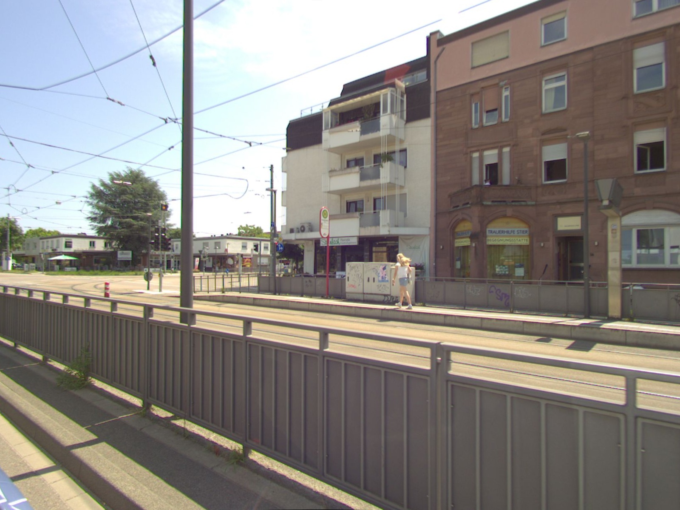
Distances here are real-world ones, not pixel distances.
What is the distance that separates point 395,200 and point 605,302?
16.4 meters

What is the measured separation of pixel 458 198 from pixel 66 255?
3066 inches

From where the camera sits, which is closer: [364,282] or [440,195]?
[364,282]

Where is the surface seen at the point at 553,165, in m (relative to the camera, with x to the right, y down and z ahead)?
(12.52, -5.12, 25.61)

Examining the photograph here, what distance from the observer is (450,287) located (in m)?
13.9

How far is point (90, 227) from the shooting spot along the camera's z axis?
235ft

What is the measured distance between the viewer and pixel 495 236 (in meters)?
21.8

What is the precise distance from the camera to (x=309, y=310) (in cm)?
1371

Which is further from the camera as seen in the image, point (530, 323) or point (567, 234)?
point (567, 234)

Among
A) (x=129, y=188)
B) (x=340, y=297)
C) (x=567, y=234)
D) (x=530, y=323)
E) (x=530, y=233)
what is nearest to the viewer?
(x=530, y=323)

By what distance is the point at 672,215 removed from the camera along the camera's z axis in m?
18.3

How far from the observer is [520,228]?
21762mm

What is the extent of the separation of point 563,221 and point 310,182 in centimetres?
1681

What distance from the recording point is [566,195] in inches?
811

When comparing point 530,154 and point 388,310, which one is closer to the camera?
point 388,310

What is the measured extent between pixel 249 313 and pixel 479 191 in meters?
13.9

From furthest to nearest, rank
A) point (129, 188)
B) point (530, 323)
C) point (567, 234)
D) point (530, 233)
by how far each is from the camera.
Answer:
point (129, 188), point (567, 234), point (530, 233), point (530, 323)

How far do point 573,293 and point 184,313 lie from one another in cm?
1100

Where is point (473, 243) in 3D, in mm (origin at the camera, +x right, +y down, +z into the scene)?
(6617, -554, 21382)

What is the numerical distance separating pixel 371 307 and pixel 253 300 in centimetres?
553

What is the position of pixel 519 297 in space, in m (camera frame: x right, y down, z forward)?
(5.21, 1.21, 12.59)

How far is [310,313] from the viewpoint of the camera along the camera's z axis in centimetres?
1270

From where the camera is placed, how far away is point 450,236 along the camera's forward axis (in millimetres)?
24212
